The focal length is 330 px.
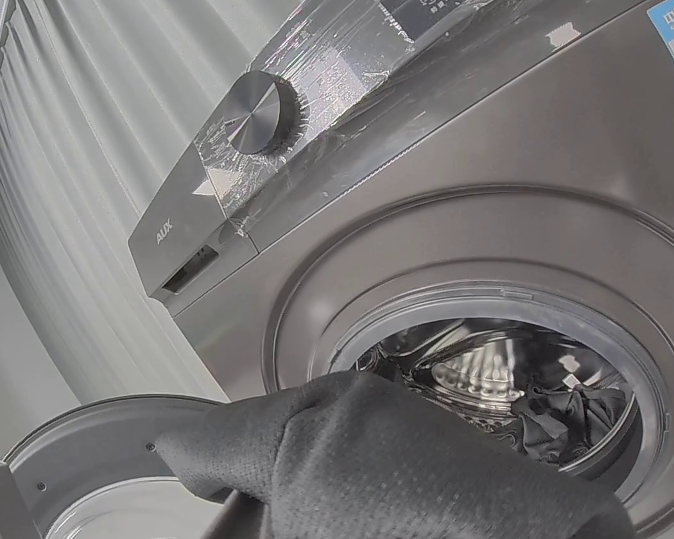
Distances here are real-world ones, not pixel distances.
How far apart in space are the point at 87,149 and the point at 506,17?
5.194 ft

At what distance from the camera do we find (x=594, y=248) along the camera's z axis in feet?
0.579

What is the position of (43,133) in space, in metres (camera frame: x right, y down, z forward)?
(-1.536, -0.754, 1.301)

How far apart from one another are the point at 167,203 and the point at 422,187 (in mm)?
253

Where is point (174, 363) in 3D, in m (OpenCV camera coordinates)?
(-0.771, 0.453, 1.446)

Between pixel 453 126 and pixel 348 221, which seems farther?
pixel 348 221

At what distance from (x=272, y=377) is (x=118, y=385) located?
2.345 meters

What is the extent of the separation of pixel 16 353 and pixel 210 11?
3821 mm

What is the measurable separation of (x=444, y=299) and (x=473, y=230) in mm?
52

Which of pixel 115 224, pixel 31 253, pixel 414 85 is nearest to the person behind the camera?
pixel 414 85

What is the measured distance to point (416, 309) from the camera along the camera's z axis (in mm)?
239

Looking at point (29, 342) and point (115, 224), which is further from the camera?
point (29, 342)

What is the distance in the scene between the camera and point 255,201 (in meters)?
0.252

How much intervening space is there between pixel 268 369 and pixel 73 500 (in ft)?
0.837

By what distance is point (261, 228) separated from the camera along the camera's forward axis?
0.266 metres

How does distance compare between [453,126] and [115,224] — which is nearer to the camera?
[453,126]

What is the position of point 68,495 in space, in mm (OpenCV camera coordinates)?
(-262, 227, 225)

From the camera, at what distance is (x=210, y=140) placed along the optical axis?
0.258 metres

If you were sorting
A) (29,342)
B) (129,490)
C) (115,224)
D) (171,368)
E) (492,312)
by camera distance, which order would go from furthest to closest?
(29,342)
(171,368)
(115,224)
(129,490)
(492,312)

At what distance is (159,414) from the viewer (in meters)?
0.288

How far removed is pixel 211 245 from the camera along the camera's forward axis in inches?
11.63

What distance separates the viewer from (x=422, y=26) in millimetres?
154

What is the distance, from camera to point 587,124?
0.482 feet
